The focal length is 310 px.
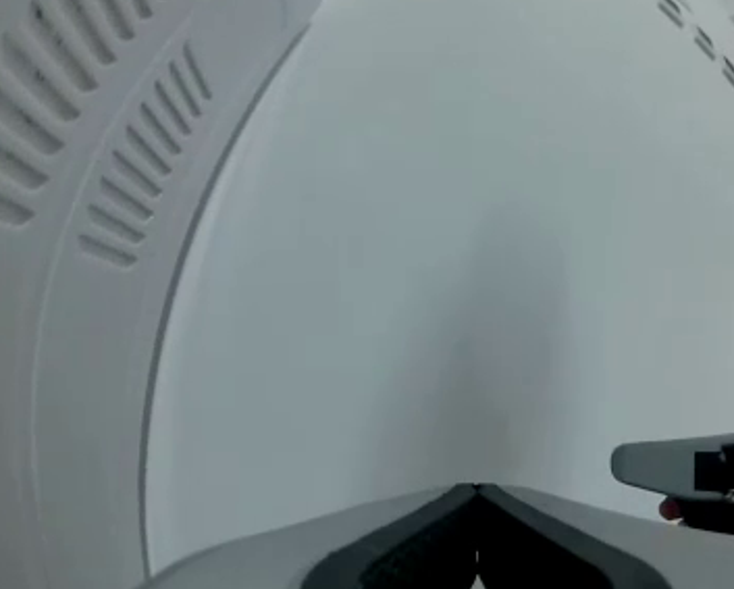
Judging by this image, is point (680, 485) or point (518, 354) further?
point (518, 354)

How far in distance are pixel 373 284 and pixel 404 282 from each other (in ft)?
0.081

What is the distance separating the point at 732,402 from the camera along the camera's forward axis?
25.8 centimetres

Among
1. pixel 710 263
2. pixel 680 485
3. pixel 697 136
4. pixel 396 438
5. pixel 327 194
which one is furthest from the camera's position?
pixel 697 136

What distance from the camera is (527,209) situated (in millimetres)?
270

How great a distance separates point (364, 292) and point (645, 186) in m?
0.378

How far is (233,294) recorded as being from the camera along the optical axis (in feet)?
0.801

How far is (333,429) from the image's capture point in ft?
0.765

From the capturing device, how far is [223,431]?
230 millimetres

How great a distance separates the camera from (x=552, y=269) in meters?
0.263

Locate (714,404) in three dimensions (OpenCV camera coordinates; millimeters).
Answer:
(497, 155, 255)

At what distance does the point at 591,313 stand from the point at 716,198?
397mm

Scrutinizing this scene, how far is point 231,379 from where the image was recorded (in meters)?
0.236

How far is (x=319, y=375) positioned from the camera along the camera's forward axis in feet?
0.783

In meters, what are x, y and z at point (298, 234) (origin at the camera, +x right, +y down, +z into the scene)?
(-0.053, -0.046, 0.253)

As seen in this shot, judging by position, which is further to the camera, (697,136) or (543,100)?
(697,136)

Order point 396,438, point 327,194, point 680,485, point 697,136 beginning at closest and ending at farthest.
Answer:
point 680,485 < point 396,438 < point 327,194 < point 697,136

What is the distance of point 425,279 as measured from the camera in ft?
0.832

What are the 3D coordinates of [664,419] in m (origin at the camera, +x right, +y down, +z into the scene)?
(0.353, 0.150, 0.247)

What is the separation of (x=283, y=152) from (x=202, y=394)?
19.6 centimetres

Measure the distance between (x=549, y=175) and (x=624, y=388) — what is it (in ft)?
0.814

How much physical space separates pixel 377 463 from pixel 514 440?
12.4 centimetres

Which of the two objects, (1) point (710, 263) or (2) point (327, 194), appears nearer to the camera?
(2) point (327, 194)
